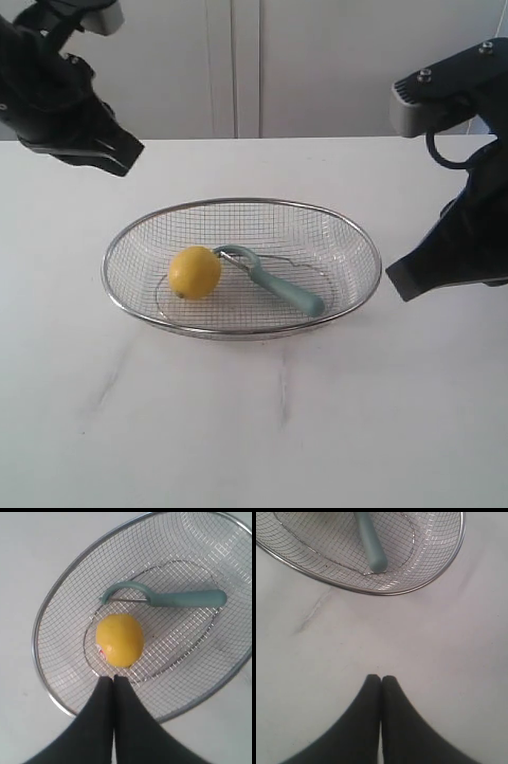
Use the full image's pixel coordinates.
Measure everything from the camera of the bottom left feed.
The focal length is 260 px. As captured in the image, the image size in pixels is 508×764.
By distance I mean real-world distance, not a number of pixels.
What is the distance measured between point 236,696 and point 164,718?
12.8 cm

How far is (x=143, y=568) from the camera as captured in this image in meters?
0.359

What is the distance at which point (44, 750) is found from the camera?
6.5cm

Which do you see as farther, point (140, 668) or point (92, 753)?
point (140, 668)

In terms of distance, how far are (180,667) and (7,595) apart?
10.09 inches

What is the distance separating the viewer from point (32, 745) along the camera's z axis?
0.319 metres

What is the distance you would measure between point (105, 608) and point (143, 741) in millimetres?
288

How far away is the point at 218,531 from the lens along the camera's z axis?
327 millimetres

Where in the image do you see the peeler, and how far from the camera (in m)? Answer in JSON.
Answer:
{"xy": [178, 597], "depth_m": 0.335}

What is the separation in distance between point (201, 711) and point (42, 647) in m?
0.220

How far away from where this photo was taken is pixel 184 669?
13.38 inches

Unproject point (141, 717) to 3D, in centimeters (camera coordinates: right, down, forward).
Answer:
(0.5, 2.5, 8.4)

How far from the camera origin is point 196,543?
345 millimetres

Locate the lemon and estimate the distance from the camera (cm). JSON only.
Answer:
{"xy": [119, 640], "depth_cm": 29.1}

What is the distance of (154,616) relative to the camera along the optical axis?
35.3 centimetres

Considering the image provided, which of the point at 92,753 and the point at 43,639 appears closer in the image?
the point at 92,753

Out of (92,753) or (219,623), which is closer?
(92,753)

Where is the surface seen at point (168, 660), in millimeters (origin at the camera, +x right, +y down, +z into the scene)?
(54, 29, 341)

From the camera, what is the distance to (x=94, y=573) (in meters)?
0.331
